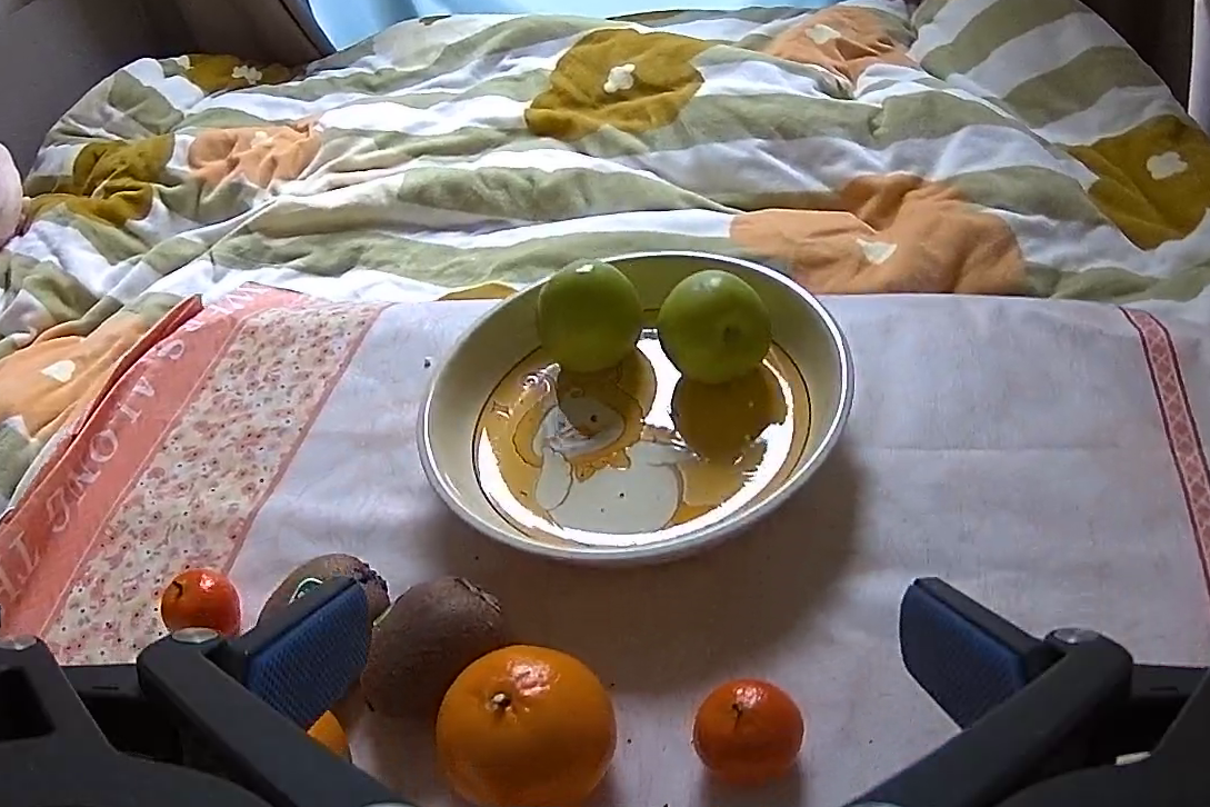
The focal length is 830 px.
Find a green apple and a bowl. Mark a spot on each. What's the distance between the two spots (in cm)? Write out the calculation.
Green apple: pixel (712, 319), depth ≈ 37.9 cm
Bowl: pixel (626, 465), depth ≈ 38.0 cm
Difference across the image ≈ 7.8 cm
Depth difference = 38.0 - 37.9 = 0.1 cm
Total distance = √(difference across the image² + depth difference²) = √(7.8² + 0.1²) = 7.8 cm
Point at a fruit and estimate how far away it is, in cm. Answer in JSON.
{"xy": [527, 721], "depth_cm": 25.0}
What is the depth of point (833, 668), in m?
0.294
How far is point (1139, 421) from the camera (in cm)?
34.6
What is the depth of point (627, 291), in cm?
41.1
